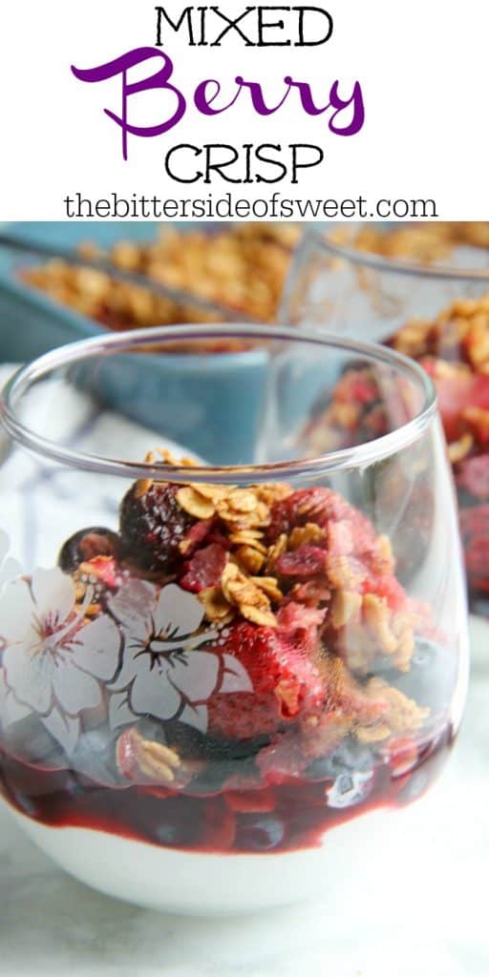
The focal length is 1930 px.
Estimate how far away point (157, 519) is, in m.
0.39
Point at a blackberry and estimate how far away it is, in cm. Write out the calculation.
Position in the image: (154, 528)
Edge pixels: (153, 483), (157, 571)
Apparent size = √((157 - 153)² + (571 - 483)²) = 88 px
Physical size ≈ 1.8 cm
Distance = focal length · physical size / apparent size = 1930 · 1.8 / 88 = 39.5 cm
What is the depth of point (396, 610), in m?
0.39
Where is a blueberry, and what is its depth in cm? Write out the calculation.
Position in the image: (87, 547)
Edge pixels: (57, 561), (116, 534)
Apparent size = √((116 - 57)² + (561 - 534)²) = 65 px
Physical size ≈ 1.3 cm
Distance = focal length · physical size / apparent size = 1930 · 1.3 / 65 = 38.6 cm
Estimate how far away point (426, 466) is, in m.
0.41
